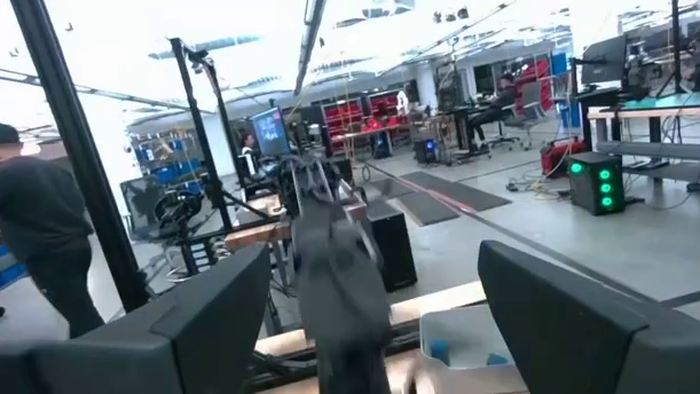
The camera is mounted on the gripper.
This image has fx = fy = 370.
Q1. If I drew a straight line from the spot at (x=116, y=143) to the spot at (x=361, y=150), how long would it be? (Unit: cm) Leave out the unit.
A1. 324.8

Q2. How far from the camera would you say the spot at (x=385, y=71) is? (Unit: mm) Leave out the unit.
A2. 5186

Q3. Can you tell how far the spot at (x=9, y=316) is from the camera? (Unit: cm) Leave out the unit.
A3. 347.9

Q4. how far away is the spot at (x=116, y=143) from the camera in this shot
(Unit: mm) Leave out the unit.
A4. 4101

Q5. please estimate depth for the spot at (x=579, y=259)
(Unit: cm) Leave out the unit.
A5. 250.6

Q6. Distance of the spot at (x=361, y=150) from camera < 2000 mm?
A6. No.

